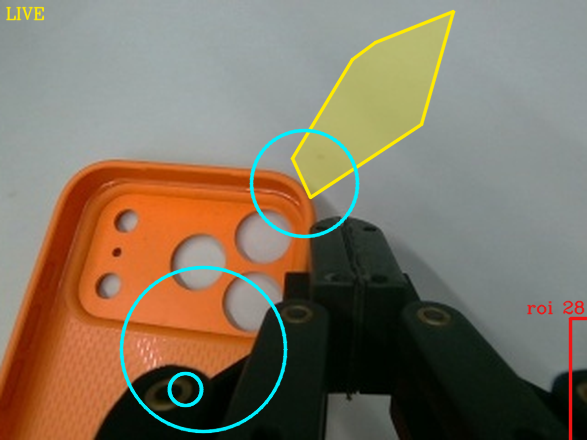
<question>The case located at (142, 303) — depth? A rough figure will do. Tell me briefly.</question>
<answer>I'd say 119 millimeters.</answer>
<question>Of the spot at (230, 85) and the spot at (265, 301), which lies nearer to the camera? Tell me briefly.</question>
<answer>The spot at (265, 301) is closer.</answer>
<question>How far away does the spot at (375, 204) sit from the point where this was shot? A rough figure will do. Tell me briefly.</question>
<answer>It's about 124 millimeters away.</answer>
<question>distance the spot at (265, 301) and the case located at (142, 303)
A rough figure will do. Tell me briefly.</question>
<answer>~36 millimeters</answer>
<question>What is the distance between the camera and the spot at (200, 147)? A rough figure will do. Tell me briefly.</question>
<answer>That's 139 millimeters.</answer>
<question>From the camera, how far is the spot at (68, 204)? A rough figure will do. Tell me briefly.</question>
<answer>127 millimeters from the camera.</answer>
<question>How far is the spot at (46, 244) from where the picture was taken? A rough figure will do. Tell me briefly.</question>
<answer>Somewhere near 121 millimeters.</answer>
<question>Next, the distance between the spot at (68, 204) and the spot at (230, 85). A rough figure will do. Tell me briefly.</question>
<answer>That's roughly 68 millimeters.</answer>
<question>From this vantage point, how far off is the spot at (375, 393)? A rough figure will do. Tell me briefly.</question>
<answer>It's about 71 millimeters away.</answer>
